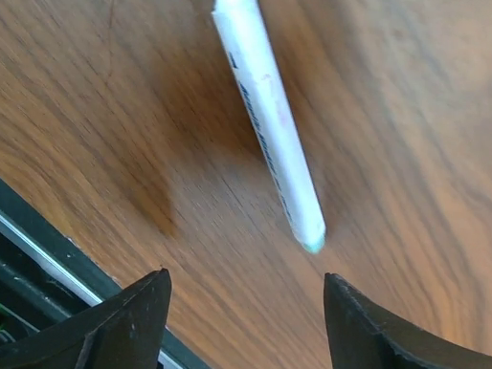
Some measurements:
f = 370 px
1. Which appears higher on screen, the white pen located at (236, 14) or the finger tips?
the white pen located at (236, 14)
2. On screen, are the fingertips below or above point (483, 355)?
above
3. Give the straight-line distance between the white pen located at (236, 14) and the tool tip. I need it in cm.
approximately 9.4 cm
